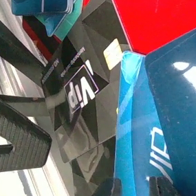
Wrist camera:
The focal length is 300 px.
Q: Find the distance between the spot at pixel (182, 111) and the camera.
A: 3 in
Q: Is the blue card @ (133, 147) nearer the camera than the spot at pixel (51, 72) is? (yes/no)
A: yes
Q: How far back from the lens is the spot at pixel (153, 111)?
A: 4 in
